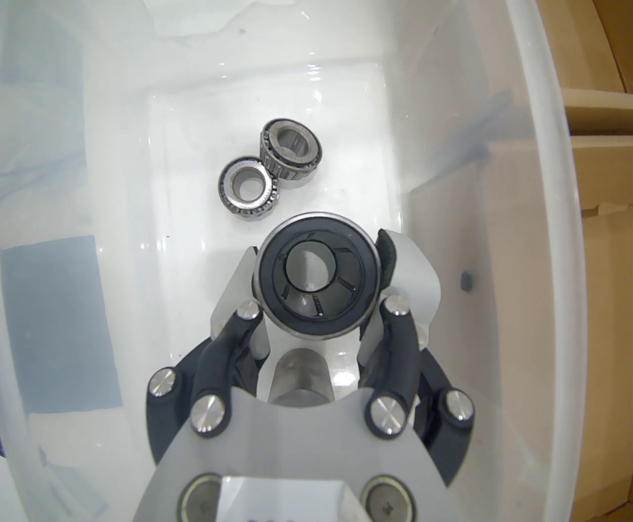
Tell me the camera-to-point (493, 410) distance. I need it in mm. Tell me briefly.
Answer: 98 millimetres, roughly.
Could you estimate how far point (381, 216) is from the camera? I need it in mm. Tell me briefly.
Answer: Point (381, 216) sits about 160 millimetres away.
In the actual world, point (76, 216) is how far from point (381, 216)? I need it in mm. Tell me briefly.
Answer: Looks like 214 millimetres.
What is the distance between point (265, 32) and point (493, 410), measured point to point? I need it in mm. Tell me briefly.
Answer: Somewhere around 228 millimetres.
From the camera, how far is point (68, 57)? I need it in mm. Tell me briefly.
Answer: That's 128 millimetres.
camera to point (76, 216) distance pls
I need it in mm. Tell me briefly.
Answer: It's roughly 160 millimetres from the lens.
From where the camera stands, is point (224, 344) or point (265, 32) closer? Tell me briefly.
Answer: Point (224, 344) is closer.
